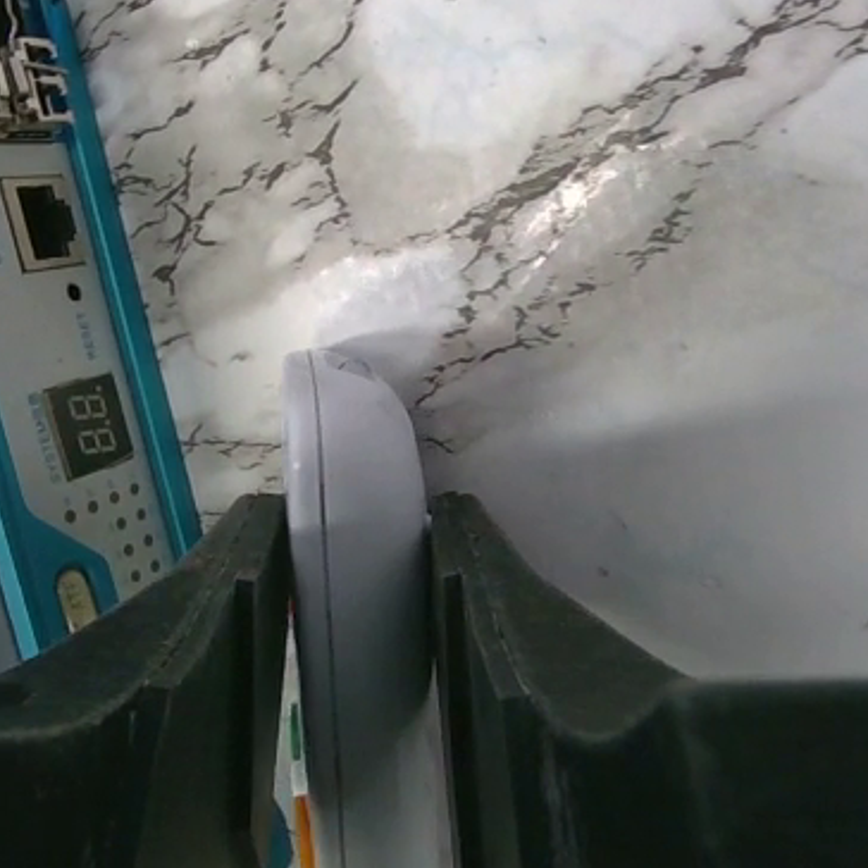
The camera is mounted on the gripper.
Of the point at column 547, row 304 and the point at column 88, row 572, the point at column 88, row 572 is higher.
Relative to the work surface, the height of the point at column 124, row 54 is 0 mm.
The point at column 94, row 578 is 28 mm above the work surface.
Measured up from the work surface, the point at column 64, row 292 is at 16 mm.
